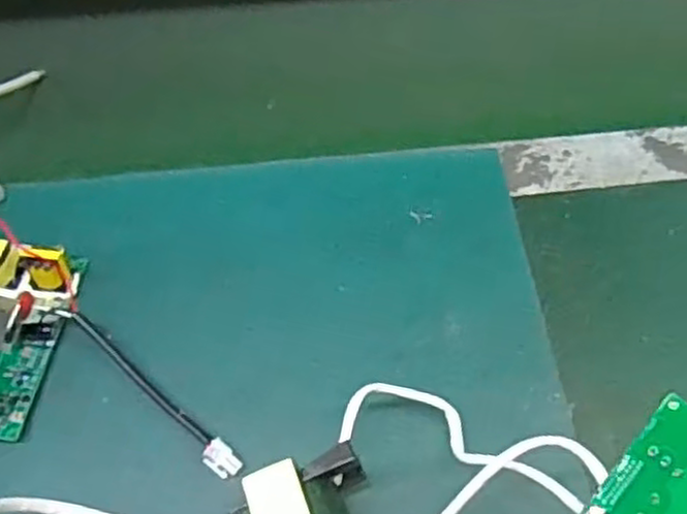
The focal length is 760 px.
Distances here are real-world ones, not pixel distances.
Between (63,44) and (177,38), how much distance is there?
3.33 inches

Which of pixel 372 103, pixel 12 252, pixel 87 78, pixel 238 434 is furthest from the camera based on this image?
pixel 372 103

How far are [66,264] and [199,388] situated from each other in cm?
11.7

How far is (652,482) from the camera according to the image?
0.27 m

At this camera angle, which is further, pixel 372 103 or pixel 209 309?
pixel 372 103

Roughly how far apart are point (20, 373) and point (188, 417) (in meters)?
0.10

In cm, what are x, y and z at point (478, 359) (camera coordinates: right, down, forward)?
(8.1, 6.1, 44.6)

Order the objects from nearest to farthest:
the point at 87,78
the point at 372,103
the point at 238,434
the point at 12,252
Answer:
the point at 238,434
the point at 12,252
the point at 87,78
the point at 372,103

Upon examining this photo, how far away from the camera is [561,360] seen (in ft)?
1.46

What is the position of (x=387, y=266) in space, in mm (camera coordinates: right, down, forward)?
(29, 6, 482)

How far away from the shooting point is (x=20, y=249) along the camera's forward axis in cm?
46.2

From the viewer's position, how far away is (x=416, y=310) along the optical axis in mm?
465

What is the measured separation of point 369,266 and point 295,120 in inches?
6.58

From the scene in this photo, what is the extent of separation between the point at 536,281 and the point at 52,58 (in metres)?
0.39

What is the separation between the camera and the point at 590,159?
0.53 meters

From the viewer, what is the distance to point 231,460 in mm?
409

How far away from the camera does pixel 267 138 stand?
0.57 m

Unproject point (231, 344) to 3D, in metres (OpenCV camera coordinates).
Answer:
(-0.066, 0.052, 0.454)

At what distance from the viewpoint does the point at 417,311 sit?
465mm

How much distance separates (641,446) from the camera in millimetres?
275

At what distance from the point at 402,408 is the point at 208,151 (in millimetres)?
255

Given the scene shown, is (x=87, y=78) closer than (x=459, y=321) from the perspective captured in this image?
No
